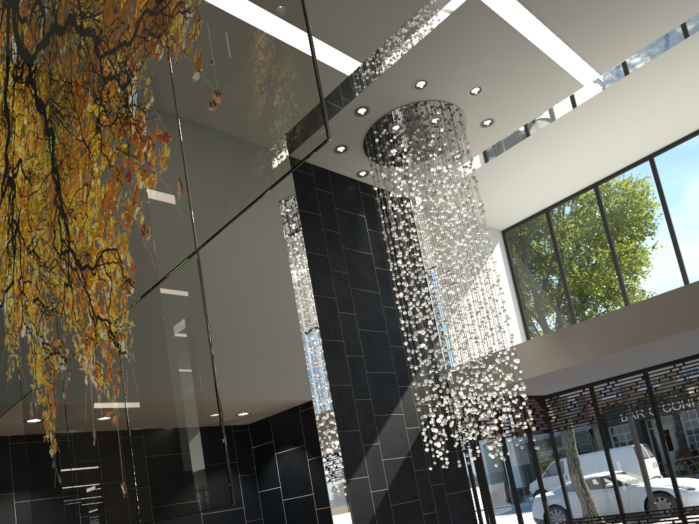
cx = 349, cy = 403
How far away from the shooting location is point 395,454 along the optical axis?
24.2ft

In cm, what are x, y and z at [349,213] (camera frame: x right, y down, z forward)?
(0, -254, 787)

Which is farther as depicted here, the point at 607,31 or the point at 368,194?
the point at 368,194

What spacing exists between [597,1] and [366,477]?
542 cm

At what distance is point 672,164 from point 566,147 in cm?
177

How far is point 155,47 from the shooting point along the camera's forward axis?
143 centimetres

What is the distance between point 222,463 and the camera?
1.24m

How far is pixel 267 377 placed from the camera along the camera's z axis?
6.27 meters

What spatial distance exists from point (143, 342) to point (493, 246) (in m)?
9.82

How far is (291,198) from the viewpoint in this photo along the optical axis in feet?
23.6

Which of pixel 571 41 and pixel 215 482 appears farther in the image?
pixel 571 41

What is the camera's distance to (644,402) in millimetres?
8994

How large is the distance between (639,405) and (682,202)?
9.97 ft

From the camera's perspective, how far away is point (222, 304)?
6.09 meters

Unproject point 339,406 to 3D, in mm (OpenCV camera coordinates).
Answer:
(-116, 43, 6894)

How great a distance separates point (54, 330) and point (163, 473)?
2.86 feet

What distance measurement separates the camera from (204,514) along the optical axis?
22.3ft

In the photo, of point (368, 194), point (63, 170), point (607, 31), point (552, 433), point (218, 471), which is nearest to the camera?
point (218, 471)

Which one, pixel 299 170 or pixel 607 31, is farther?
pixel 299 170

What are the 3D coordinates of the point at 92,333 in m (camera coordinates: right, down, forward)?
(-0.76, -0.21, 1.74)

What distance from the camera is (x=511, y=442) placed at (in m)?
9.28

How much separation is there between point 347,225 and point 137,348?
21.9 feet

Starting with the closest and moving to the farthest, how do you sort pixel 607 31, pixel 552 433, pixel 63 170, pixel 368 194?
pixel 63 170 < pixel 607 31 < pixel 368 194 < pixel 552 433
